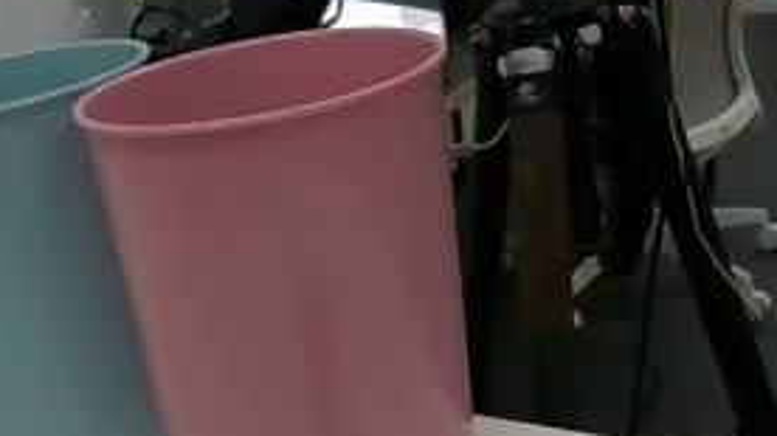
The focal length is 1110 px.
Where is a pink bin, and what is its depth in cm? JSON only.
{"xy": [294, 279], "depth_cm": 44.1}
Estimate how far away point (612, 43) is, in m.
0.92
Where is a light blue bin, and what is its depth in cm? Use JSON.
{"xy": [18, 279], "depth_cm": 55.7}
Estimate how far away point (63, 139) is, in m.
0.54
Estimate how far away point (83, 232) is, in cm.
55.6
